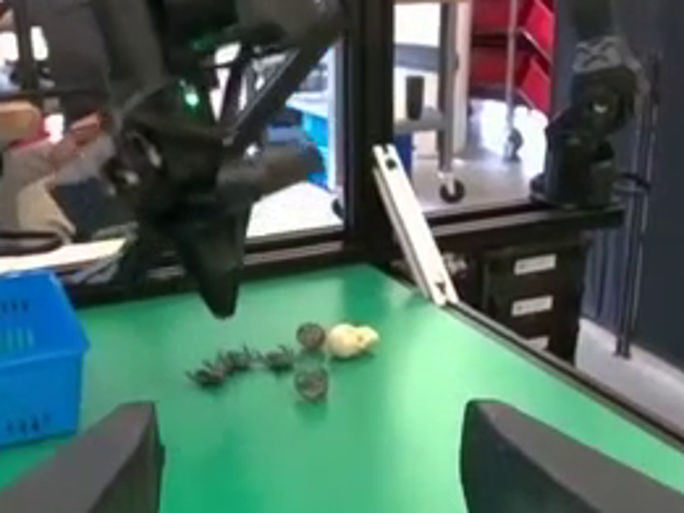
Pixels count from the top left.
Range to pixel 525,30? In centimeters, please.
389.4
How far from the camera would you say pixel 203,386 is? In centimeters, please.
55.3
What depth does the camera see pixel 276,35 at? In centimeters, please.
47.9
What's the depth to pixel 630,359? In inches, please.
86.7
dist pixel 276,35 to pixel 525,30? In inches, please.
142.4
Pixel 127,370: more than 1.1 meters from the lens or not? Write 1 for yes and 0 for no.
0
